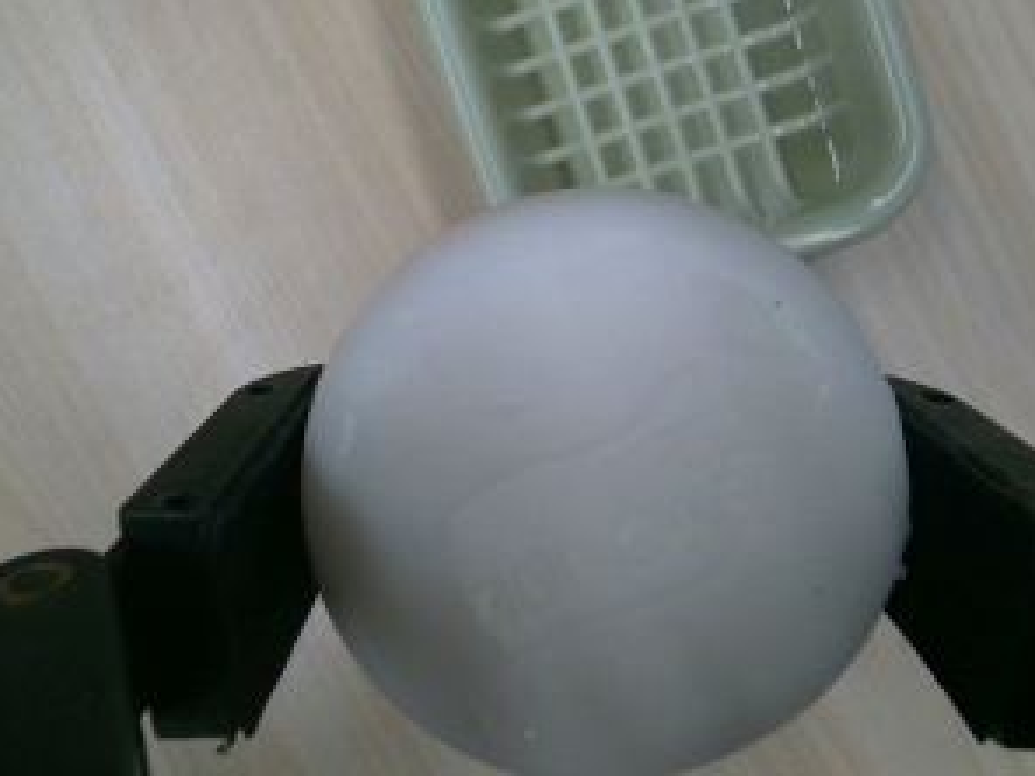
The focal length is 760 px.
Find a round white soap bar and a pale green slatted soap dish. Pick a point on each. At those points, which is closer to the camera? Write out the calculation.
Round white soap bar: pixel (606, 463), depth: about 7.0 cm
Pale green slatted soap dish: pixel (683, 68), depth: about 16.7 cm
Depths: 7.0 < 16.7
Closer to the camera: round white soap bar
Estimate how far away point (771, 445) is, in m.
0.071
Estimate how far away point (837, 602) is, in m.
0.074
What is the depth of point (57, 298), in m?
0.179
